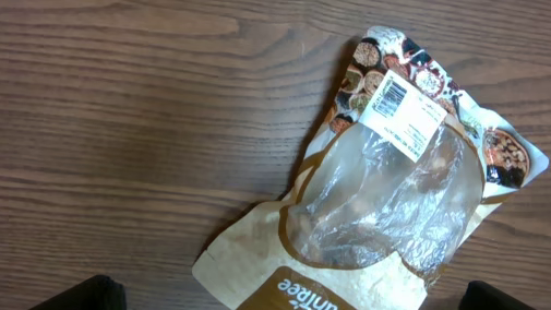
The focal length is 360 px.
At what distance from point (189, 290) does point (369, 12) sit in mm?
246

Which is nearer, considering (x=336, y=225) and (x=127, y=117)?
(x=336, y=225)

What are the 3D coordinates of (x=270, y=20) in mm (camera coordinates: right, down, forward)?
(-4, -96, 259)

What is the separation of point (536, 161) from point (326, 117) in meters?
0.15

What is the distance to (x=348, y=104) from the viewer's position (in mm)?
226

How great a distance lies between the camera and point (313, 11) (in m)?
0.26

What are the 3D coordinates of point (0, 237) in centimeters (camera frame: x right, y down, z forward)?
(-19.5, 5.9, 25.4)

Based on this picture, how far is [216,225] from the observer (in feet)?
0.86

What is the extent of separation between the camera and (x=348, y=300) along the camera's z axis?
0.725ft

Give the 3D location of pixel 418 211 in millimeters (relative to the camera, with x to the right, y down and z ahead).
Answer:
(90, 35, 218)

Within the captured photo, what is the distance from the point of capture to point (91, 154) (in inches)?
10.06

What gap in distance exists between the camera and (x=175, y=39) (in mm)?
256

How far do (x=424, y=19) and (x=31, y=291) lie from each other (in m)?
0.35

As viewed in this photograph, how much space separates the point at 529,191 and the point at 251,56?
9.66 inches

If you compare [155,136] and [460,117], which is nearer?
[460,117]

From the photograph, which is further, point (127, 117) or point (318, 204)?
point (127, 117)

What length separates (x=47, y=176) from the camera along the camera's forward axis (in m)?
0.25

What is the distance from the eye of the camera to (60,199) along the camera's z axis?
0.838 feet

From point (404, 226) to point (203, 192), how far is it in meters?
0.14

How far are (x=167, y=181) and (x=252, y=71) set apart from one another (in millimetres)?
101

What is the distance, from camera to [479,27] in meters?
0.27
